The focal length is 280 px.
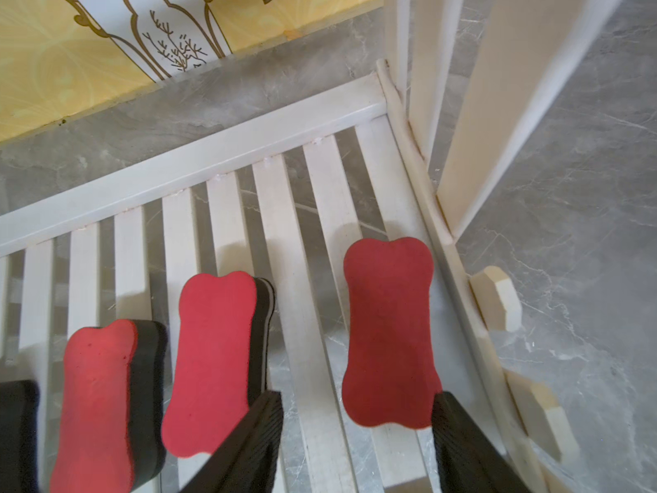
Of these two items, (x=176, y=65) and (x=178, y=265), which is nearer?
(x=178, y=265)

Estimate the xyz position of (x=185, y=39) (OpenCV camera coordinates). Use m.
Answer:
(-0.188, -0.256, 0.390)

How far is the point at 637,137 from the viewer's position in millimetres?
246

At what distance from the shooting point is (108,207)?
0.183 meters

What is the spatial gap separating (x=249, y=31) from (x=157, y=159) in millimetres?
312

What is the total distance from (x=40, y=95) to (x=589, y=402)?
0.710m

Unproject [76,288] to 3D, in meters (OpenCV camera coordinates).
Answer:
(-0.148, 0.023, 0.179)

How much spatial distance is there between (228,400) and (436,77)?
0.463ft

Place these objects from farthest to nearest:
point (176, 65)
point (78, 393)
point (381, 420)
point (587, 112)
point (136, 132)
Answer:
point (176, 65)
point (136, 132)
point (587, 112)
point (78, 393)
point (381, 420)

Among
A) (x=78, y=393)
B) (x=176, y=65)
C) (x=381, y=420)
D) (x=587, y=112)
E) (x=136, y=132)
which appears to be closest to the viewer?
(x=381, y=420)

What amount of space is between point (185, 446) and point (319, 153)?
0.480 ft

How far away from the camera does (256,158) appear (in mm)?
172

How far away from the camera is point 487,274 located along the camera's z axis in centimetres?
9.4

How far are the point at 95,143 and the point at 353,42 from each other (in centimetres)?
36.1

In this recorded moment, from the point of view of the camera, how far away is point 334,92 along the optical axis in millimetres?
163

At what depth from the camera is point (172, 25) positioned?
0.372 meters

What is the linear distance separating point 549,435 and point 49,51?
1.887 feet

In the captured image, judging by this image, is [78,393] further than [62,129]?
No

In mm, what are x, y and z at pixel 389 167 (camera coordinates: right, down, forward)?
(35, -41, 152)

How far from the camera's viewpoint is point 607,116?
25.7cm

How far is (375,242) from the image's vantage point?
0.126 m

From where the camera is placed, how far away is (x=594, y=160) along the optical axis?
250 millimetres

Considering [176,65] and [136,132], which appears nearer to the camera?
[136,132]
